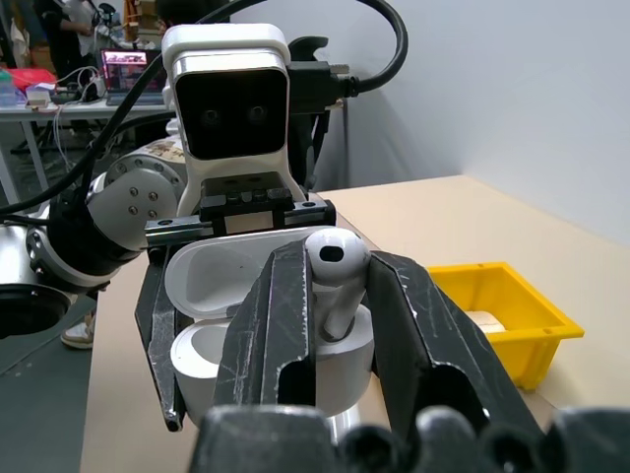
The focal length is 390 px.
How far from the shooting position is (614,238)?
625mm

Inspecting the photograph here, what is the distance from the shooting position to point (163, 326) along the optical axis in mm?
116

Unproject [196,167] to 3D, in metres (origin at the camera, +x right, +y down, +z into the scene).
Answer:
(-0.046, -0.028, 0.159)

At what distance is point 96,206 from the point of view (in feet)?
0.790

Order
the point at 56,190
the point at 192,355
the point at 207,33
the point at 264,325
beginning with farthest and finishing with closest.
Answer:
the point at 56,190
the point at 207,33
the point at 192,355
the point at 264,325

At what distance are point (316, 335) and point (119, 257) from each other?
0.695ft

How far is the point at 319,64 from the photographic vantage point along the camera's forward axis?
0.513 feet

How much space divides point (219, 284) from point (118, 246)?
168 mm

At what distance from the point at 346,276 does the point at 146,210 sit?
18.8 centimetres

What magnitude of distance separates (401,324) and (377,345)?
0.017 m

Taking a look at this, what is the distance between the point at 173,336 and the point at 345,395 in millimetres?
51

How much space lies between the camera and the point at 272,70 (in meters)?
0.134

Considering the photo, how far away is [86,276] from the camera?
0.272 metres

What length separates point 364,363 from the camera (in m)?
0.105

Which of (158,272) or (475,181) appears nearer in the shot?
(158,272)

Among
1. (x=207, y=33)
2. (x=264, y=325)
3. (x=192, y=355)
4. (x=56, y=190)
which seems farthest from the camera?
(x=56, y=190)

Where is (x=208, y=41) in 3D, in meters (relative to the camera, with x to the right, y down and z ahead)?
(-0.035, -0.068, 0.134)

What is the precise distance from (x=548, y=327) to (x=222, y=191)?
1.043 ft

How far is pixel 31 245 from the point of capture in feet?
0.852

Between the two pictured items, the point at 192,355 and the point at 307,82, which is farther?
the point at 307,82

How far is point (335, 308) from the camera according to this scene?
105mm

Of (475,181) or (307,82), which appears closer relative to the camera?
(307,82)

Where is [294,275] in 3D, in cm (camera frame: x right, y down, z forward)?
(-0.3, 0.8, 7.6)
